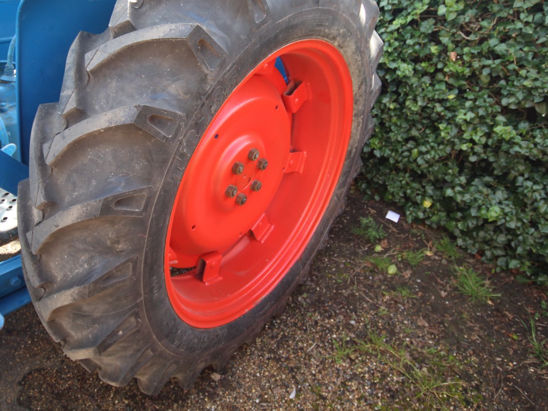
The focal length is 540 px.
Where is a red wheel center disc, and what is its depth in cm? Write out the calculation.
Position in the image: (259, 184)
Edges: (189, 323), (326, 42)
Size in the image = √((326 − 189)² + (323 − 42)²) = 313 px
True size ≈ 86.9 cm
Distance from the camera = focal length × true size ÷ size in the image = 540 × 86.9 ÷ 313 = 149.9 cm
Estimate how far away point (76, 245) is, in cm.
102.6
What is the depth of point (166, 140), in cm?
100.5
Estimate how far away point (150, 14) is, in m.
1.030
